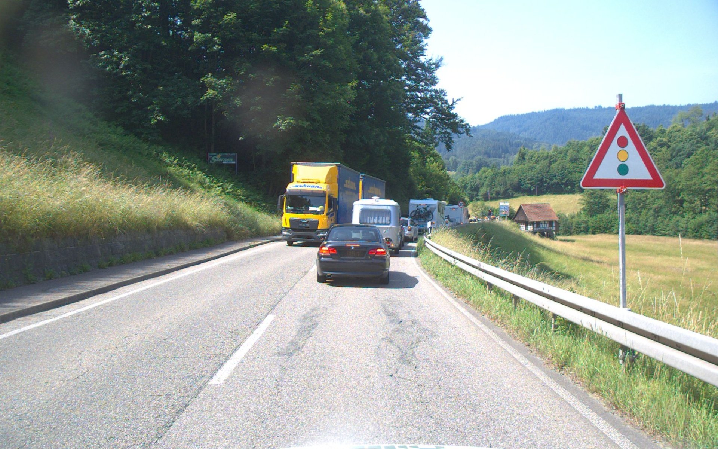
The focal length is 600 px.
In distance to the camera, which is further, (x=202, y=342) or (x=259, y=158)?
(x=259, y=158)

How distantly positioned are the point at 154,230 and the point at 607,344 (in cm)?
1635

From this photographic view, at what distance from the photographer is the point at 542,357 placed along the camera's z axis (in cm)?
675

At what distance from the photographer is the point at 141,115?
40722 mm

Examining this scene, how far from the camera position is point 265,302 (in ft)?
35.4

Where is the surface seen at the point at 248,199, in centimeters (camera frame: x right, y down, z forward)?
(-795, -137, 4122)

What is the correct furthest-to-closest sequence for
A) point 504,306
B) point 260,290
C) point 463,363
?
point 260,290 → point 504,306 → point 463,363

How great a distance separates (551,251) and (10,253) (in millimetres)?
63440

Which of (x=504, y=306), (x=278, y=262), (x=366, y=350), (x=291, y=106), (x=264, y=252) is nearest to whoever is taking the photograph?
(x=366, y=350)

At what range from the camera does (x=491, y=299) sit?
10.3 m

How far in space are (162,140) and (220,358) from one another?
40.2 m

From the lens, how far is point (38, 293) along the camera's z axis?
1103 centimetres

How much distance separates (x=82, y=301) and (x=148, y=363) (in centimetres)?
537

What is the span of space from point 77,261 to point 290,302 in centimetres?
673

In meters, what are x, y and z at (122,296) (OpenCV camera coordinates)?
(-4.56, 1.36, 11.34)

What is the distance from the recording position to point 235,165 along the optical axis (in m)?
49.3

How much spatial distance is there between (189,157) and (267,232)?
33.2ft

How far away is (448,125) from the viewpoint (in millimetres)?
76889

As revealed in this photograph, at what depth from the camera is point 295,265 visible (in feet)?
61.6

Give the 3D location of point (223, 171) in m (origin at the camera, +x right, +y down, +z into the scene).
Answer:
(-10.17, -3.41, 43.56)

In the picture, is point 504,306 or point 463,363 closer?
point 463,363

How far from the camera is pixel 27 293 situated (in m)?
10.8

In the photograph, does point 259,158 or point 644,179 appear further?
point 259,158
